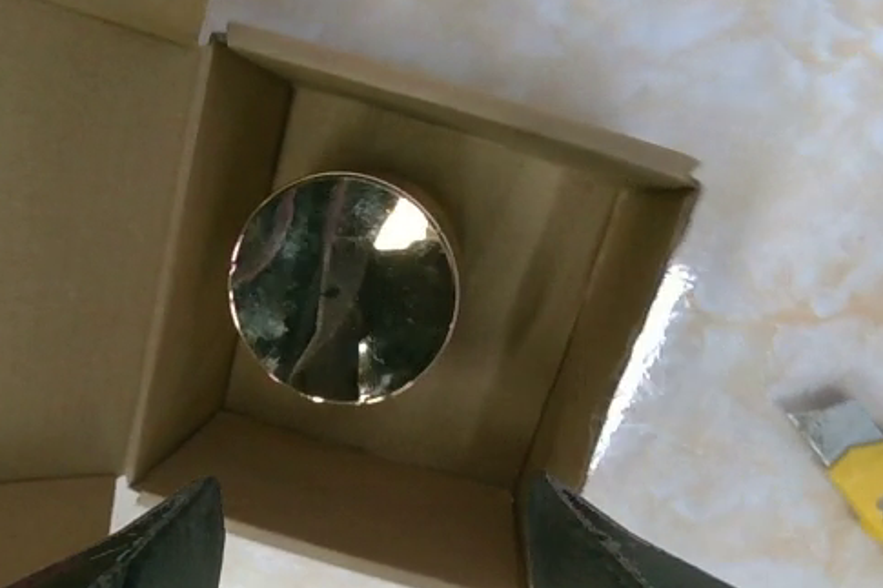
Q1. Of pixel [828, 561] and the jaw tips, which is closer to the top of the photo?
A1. The jaw tips.

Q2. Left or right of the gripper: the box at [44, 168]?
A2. Left.

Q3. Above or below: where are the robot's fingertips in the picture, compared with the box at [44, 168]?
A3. Below.

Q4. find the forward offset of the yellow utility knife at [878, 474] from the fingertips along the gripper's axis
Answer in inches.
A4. 1.4 in.

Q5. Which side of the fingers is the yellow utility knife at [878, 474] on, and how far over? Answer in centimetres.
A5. 14.8 cm right.

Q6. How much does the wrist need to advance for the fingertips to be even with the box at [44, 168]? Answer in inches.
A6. 2.0 in.

